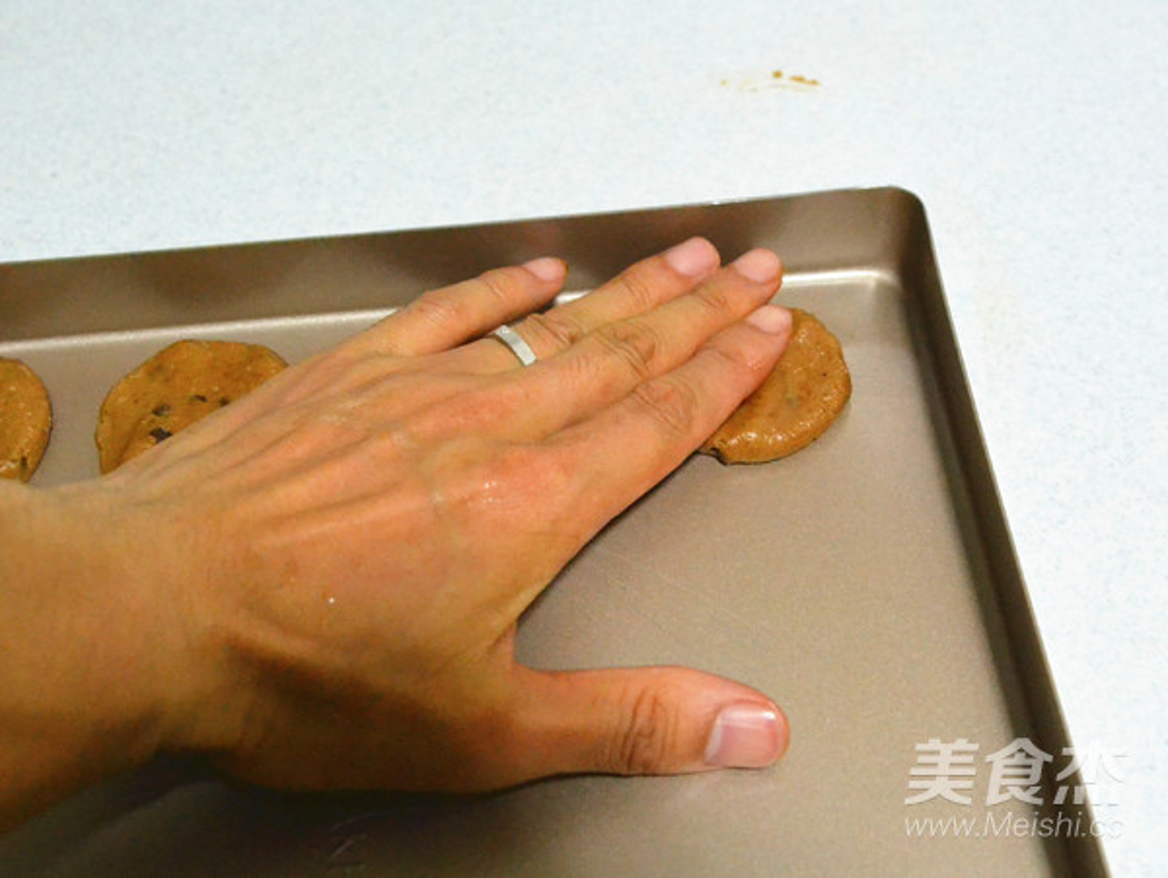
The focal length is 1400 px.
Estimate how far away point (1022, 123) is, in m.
0.40
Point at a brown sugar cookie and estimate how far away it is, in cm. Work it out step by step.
Location: (178, 394)
Edge pixels: (94, 439), (263, 347)
Size in the image = sqrt((263 - 94)^2 + (439 - 347)^2) = 192 px
Real size ≈ 5.0 cm
Distance = focal length * real size / size in the image = 1400 * 5.0 / 192 = 36.5 cm
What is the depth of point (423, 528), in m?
0.29
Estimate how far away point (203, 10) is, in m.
0.45
